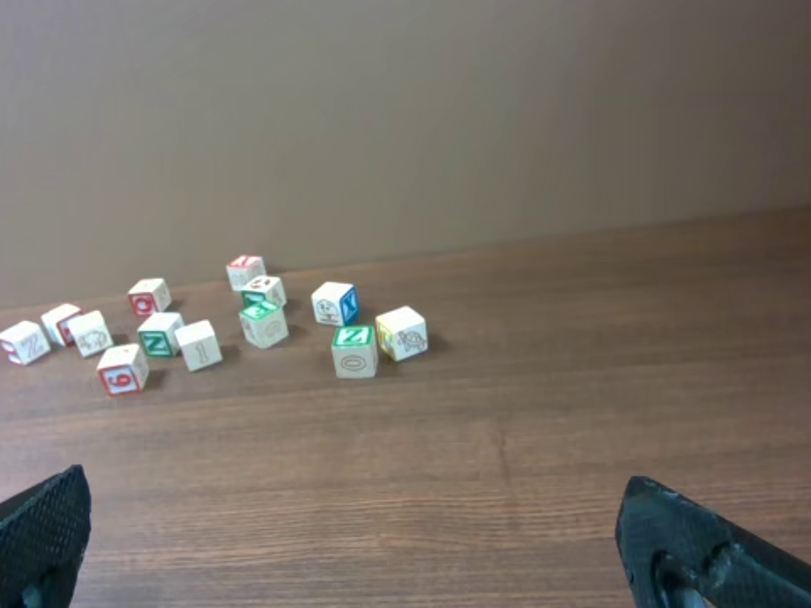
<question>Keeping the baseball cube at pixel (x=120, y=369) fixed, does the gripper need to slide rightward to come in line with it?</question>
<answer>No.</answer>
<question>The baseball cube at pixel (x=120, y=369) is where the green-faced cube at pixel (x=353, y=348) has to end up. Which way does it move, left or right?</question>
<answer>left</answer>
